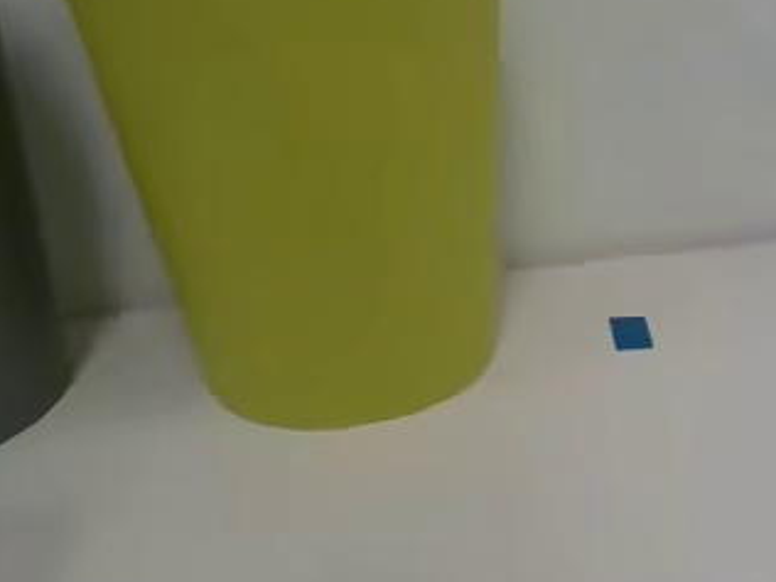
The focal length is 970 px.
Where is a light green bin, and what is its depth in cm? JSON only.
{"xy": [303, 128], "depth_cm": 37.7}
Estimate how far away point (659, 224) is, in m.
0.582
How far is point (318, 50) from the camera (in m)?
0.361
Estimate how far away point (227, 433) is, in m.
0.467
